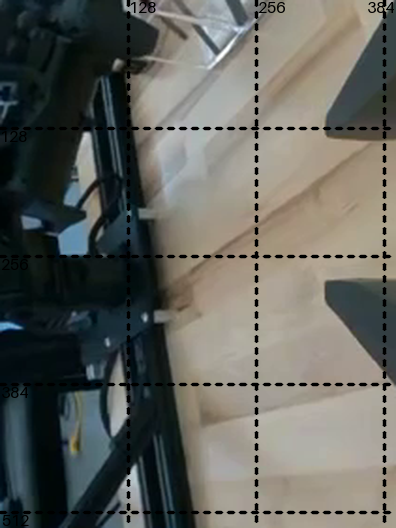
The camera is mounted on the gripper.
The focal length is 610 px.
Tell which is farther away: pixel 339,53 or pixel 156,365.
Pixel 156,365
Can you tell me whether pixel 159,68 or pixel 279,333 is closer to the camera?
Pixel 279,333
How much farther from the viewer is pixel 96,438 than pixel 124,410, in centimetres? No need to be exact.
Around 14 cm
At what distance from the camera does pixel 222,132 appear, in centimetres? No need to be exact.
Around 50 cm
